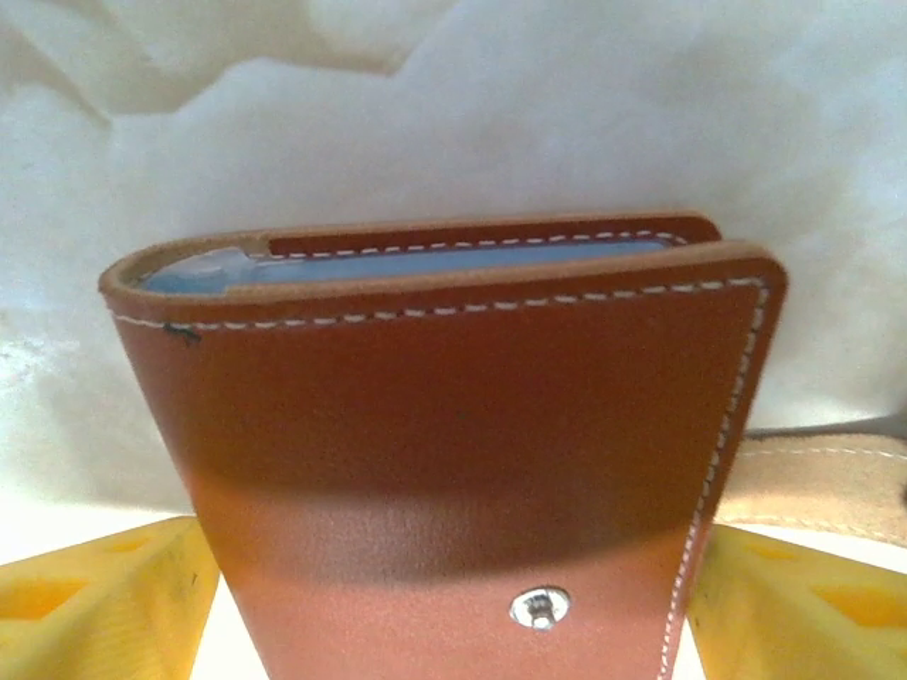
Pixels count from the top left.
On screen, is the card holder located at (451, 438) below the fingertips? No.
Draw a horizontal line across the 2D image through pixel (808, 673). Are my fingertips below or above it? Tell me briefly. The fingertips appear above pixel (808, 673) in the 2D image.
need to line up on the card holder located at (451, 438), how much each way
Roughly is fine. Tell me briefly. Move the gripper 0 mm right and 35 mm up.
